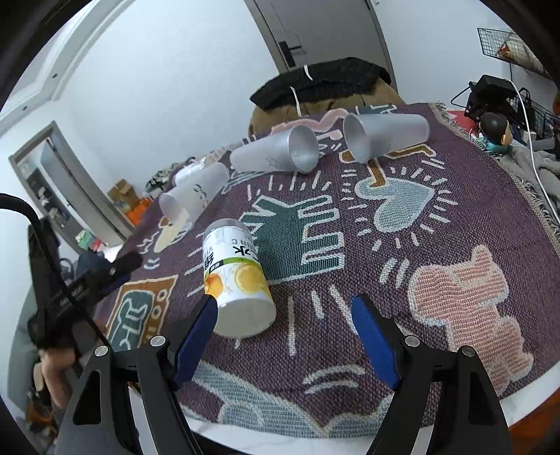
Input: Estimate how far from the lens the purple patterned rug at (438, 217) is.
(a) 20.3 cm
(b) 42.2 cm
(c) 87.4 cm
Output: a
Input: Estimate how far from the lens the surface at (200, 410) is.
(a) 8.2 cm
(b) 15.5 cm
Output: b
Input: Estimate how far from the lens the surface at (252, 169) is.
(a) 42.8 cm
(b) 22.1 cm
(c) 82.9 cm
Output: a
